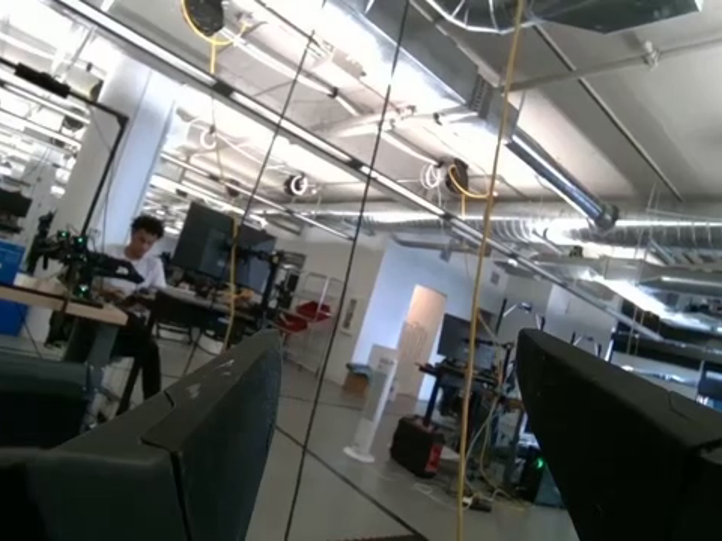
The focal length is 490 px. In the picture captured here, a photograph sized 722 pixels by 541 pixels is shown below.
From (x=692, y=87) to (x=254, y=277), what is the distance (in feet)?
9.081

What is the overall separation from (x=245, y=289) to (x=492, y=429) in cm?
298.8

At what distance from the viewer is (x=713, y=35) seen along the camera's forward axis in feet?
7.999

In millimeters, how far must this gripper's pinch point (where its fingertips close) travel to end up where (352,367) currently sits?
5304

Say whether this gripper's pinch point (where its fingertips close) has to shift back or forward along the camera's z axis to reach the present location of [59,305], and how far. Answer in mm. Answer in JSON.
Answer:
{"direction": "forward", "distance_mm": 1890}

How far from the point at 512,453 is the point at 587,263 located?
1985 millimetres

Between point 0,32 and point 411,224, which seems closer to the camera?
point 0,32

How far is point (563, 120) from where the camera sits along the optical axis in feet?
11.424

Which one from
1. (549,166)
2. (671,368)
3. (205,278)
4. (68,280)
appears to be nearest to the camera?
(68,280)

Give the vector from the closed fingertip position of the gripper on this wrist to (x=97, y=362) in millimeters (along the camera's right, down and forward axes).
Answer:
(-1309, 435, 2253)

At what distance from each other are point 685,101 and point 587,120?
0.590 metres

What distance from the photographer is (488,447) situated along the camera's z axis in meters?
4.613

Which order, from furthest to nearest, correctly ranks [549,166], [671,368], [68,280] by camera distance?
1. [671,368]
2. [549,166]
3. [68,280]

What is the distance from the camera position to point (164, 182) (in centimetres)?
466.5

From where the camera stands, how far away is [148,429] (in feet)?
0.208

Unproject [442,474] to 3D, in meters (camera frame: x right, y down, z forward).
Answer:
(0.705, 1.761, 4.189)

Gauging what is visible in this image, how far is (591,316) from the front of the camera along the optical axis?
16.599 feet

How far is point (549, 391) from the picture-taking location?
0.091 metres

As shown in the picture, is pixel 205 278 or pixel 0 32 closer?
pixel 205 278

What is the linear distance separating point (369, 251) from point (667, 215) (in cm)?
294.4

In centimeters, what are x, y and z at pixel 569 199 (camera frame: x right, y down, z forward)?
(162.0, -55.6, 381.3)

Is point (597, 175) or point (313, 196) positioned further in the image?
point (313, 196)

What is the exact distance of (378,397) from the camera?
13.733 ft

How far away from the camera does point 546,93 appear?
10.684 feet

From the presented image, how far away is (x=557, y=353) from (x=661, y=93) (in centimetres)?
349.9

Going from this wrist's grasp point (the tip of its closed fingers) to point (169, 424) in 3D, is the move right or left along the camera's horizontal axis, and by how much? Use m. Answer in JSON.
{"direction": "left", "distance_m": 0.034}

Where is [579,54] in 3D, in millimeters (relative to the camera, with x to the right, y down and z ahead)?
(1265, -1250, 2831)
